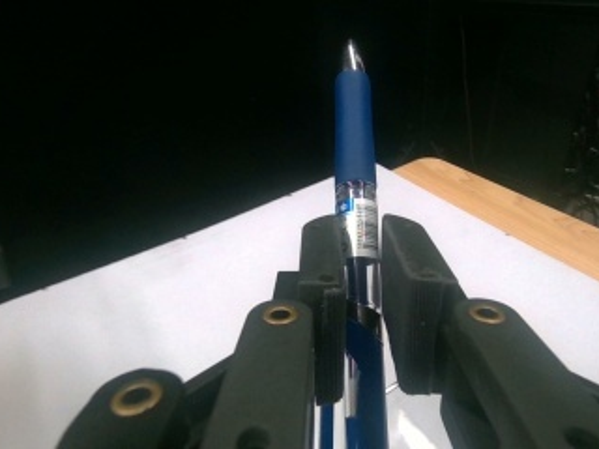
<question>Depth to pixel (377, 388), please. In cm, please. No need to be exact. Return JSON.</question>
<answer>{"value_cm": 8}</answer>
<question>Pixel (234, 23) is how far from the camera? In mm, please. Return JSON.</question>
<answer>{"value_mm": 889}</answer>
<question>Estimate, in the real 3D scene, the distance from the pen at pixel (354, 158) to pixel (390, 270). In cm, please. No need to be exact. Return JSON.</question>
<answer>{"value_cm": 3}</answer>
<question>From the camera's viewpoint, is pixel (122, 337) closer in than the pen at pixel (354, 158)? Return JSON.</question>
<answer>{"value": false}</answer>
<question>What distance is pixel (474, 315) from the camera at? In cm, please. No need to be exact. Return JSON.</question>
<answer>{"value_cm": 7}</answer>
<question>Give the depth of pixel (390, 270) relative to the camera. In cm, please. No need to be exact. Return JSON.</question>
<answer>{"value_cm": 9}</answer>
